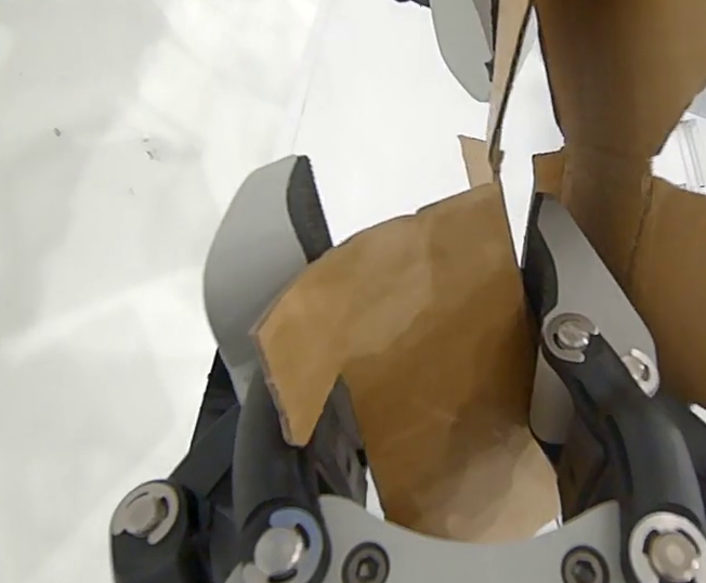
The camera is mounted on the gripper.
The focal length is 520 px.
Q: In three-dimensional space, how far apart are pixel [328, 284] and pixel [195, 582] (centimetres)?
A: 4.2 cm
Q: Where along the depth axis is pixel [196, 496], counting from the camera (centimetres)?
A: 8.5 cm
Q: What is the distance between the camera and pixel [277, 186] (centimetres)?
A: 10.7 cm
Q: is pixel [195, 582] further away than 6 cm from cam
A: Yes
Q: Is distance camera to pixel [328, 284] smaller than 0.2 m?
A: Yes
